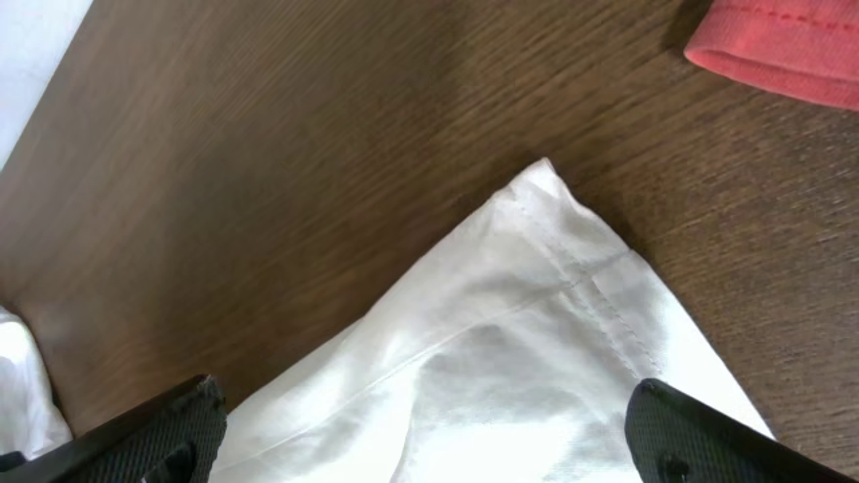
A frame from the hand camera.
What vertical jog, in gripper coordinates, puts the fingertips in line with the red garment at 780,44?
Up 7.1 centimeters.
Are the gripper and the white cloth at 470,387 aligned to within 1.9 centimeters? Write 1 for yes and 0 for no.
0
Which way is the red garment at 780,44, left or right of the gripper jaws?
Right.
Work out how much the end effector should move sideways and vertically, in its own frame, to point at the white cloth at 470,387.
Right 1.5 centimeters / down 3.5 centimeters.
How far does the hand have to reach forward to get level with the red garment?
3.1 centimeters.
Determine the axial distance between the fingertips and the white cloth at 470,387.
4.1 centimeters.
